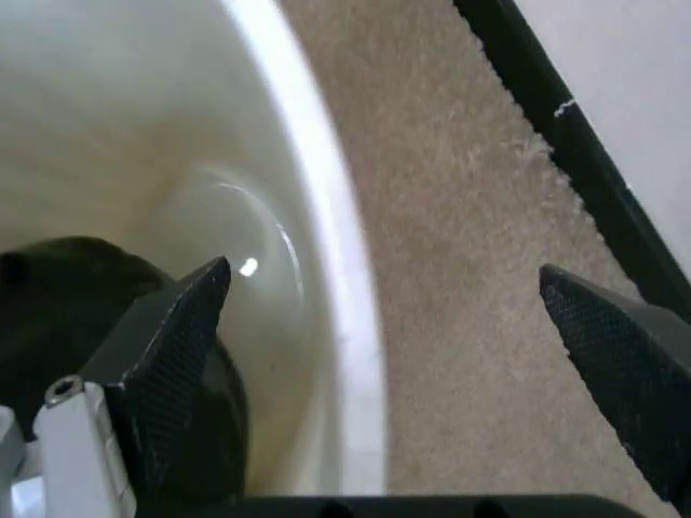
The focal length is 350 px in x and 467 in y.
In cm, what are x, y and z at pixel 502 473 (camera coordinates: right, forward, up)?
(16.8, 35.9, -16.5)

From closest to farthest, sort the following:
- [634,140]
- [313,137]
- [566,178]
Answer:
[313,137]
[634,140]
[566,178]

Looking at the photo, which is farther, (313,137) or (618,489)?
(618,489)

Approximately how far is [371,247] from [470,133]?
134 millimetres

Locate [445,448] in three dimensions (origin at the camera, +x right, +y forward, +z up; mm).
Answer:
(107, 357, -144)

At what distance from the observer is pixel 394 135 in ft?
1.167

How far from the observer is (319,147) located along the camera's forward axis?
0.270 feet

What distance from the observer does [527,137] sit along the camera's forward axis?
1.173 ft

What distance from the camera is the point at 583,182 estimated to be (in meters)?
0.342

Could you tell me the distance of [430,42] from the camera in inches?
14.03

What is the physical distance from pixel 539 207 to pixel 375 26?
0.715ft

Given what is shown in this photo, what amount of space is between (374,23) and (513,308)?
0.260 metres

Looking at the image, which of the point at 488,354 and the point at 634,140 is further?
the point at 488,354

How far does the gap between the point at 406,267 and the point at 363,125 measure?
0.379ft

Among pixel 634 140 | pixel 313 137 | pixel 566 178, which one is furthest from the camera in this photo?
pixel 566 178

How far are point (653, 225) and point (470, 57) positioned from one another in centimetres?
20.2

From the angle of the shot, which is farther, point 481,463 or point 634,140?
point 481,463

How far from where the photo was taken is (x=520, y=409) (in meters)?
0.360

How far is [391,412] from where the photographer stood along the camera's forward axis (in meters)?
0.354

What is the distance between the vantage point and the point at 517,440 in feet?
1.182

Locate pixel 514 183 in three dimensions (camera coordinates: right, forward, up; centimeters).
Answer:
(17.9, 35.9, 5.8)

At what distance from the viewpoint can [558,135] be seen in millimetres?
337

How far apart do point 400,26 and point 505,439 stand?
0.336 meters
